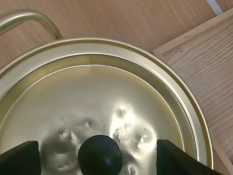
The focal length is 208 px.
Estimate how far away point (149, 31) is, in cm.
24.9
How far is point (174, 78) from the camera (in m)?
0.16
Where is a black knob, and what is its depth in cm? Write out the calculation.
Location: (99, 158)
Endpoints: (78, 159), (122, 159)
Span in pixels = 122 − 78 = 44 px
Physical span ≈ 2.5 cm
Distance = focal length × physical span / span in pixels = 208 × 2.5 / 44 = 11.8 cm
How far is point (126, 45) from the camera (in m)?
0.16
